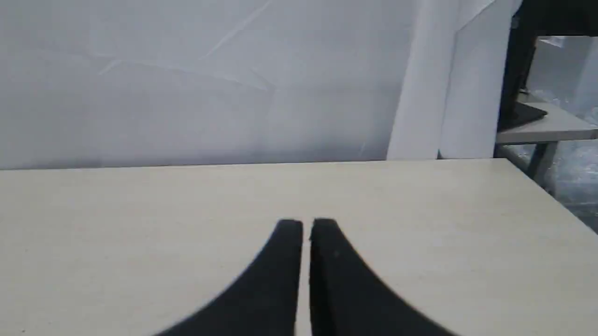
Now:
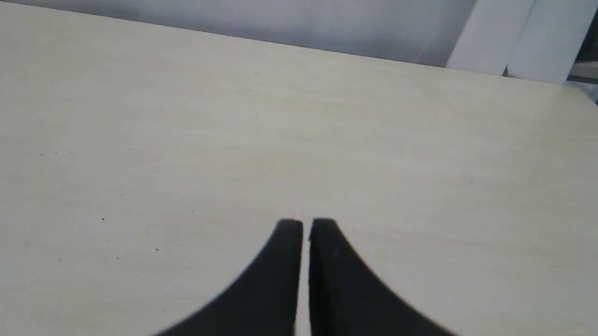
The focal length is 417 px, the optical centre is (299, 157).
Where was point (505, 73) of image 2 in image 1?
[439, 157]
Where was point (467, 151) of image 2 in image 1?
[413, 246]
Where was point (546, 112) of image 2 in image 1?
[479, 189]
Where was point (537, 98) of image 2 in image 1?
[469, 176]
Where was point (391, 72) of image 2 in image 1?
[338, 175]
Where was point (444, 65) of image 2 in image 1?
[384, 158]
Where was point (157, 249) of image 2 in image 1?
out of view
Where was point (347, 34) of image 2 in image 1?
[293, 146]
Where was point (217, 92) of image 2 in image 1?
[180, 232]
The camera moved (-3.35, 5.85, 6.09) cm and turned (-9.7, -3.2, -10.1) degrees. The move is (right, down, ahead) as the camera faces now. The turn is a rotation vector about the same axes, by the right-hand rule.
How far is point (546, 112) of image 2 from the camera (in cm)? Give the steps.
Same point in image 1: (479, 189)
Lens distortion: small
Corrected for the turn = (479, 189) rotated by (9.7, 3.2, 10.1) degrees = (504, 152)
Parallax in x = 504 - 546 = -42 px
Pixels from centre = 504 - 299 = 205 px
Depth = (focal length * move right - pixels from centre * move ahead) / parallax = (417 * (-3.35) - 205 * 6.09) / (-42) = (-1396.95 - 1248.45) / (-42) = -2645.4 / (-42) = 63.0 cm
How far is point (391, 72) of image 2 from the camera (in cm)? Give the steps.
Same point in image 1: (338, 175)
Lens distortion: small
Corrected for the turn = (338, 175) rotated by (9.7, 3.2, 10.1) degrees = (364, 113)
Parallax in y = 113 - 72 = 41 px
Pixels from centre = 113 - 157 = -44 px
Depth = (focal length * move down - pixels from centre * move ahead) / parallax = (417 * 5.85 - (-44) * 6.09) / 41 = (2439.45 - (-267.96)) / 41 = 2707.41 / 41 = 66.0 cm
